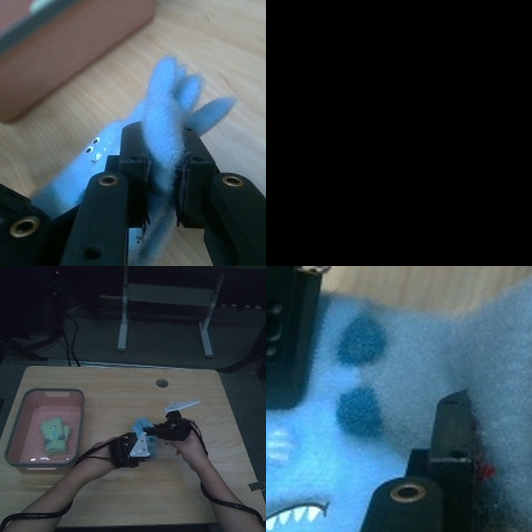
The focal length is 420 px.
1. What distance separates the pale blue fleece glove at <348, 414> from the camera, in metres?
0.105 m
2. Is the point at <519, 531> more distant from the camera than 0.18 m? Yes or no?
no
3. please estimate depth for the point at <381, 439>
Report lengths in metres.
0.100 m
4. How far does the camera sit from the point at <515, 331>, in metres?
0.090 m
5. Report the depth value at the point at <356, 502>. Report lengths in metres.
0.100 m
